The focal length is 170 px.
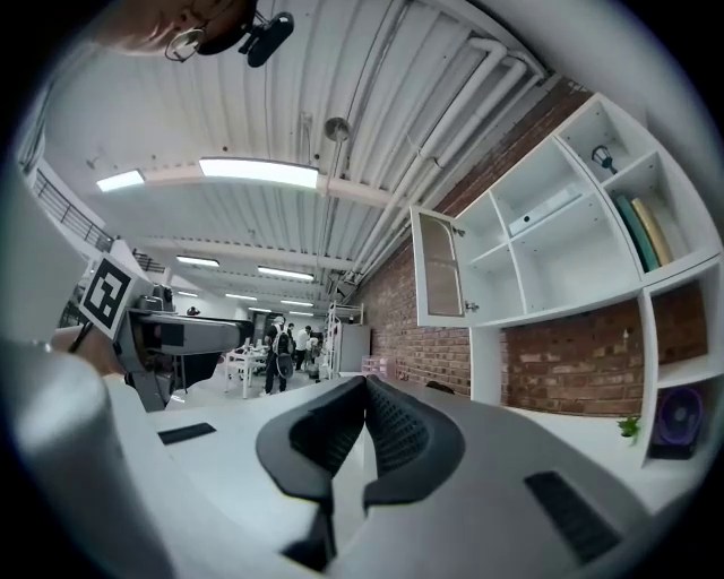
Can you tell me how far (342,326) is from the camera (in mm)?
3103

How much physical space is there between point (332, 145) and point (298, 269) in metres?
3.300

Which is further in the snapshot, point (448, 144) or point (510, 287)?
point (448, 144)

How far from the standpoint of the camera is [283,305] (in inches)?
197.13

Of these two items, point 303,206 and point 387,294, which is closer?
point 303,206

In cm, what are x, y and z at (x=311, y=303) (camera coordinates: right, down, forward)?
(-152.7, 44.1, 490.5)

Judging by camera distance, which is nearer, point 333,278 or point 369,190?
point 369,190

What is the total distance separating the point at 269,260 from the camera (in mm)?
3876

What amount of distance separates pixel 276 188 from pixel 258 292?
3766mm

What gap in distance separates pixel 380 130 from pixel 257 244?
11.020 feet

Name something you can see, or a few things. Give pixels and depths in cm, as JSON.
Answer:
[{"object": "cabinet door", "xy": [440, 268], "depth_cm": 81.0}]

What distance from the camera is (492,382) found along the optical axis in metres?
0.733

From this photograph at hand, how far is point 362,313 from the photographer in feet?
12.910

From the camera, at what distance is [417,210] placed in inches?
35.43

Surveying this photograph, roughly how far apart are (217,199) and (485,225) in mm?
3425

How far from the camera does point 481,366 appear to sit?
73.6cm

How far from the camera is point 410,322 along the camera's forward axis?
1985 millimetres

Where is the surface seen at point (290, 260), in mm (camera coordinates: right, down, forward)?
(-1671, -638, 3697)
